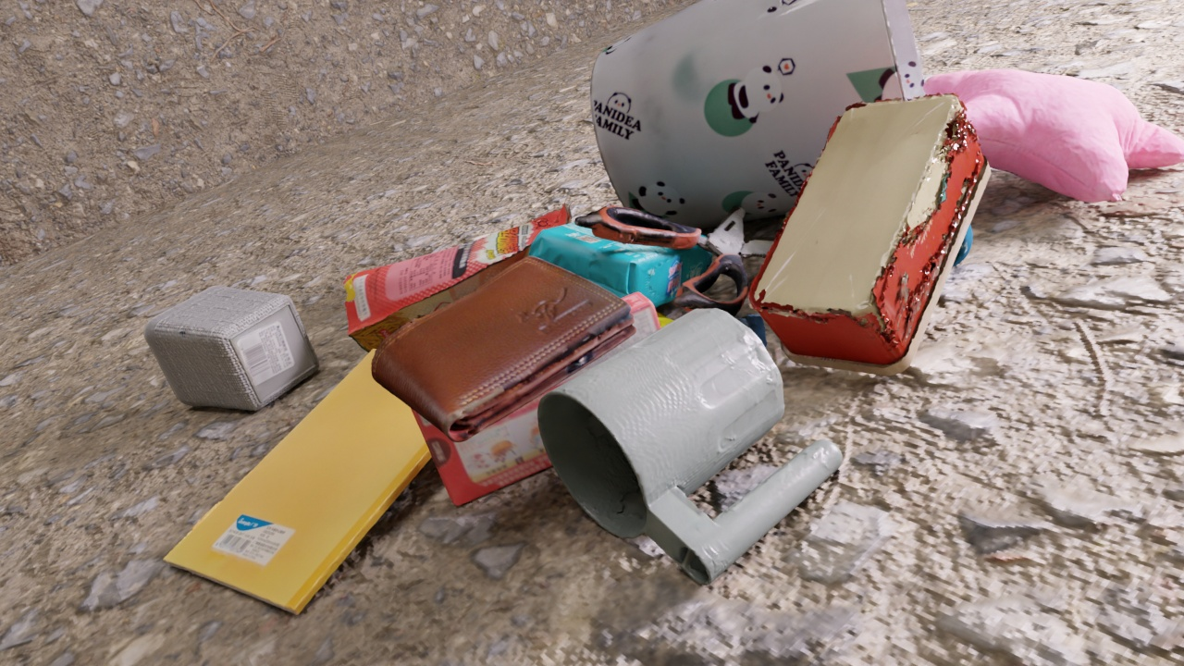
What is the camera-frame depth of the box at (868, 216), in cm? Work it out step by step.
Edge pixels: (939, 95), (814, 366)
Physical size parallel to the image plane ~ 18.0 cm
Size in the image = sqrt((939 - 814)**2 + (366 - 95)**2) = 298 px
Focal length ~ 850 px
Depth = focal length * physical size / size in the image = 850 * 18.0 / 298 = 51.3 cm
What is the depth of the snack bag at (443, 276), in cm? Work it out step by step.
Edge pixels: (349, 335), (566, 206)
Physical size parallel to the image plane ~ 22.0 cm
Size in the image = sqrt((566 - 349)**2 + (335 - 206)**2) = 252 px
Depth = focal length * physical size / size in the image = 850 * 22.0 / 252 = 74.2 cm
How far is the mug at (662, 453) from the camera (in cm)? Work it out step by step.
Edge pixels: (589, 365), (734, 563)
Physical size parallel to the image plane ~ 12.4 cm
Size in the image = sqrt((734 - 589)**2 + (563 - 365)**2) = 245 px
Depth = focal length * physical size / size in the image = 850 * 12.4 / 245 = 43.0 cm
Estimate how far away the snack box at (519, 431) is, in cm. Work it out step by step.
Edge pixels: (431, 458), (660, 327)
Physical size parallel to the image plane ~ 15.7 cm
Size in the image = sqrt((660 - 431)**2 + (458 - 327)**2) = 264 px
Depth = focal length * physical size / size in the image = 850 * 15.7 / 264 = 50.5 cm
